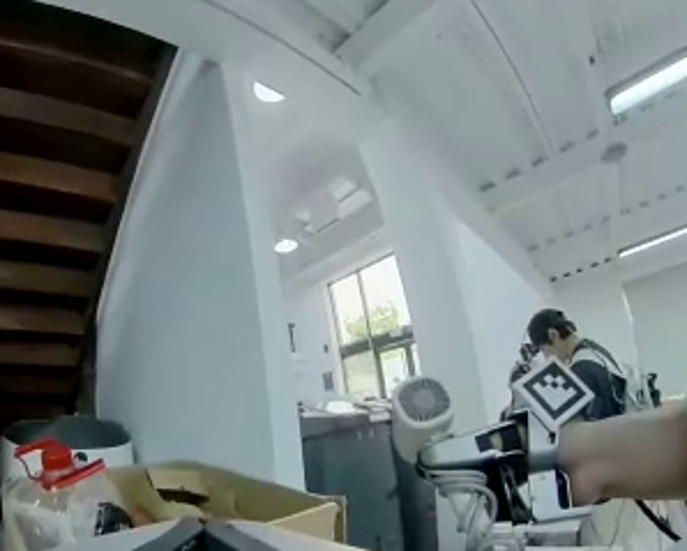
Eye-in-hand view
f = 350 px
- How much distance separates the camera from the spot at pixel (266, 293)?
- Around 93.4cm
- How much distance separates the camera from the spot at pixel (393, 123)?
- Around 183.9cm
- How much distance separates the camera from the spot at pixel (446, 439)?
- Around 38.4cm
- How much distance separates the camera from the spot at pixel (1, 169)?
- Around 98.2cm
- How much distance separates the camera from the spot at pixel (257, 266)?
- Around 95.0cm
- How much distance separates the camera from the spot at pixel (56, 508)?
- Around 35.3cm
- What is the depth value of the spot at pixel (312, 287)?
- Around 571.1cm
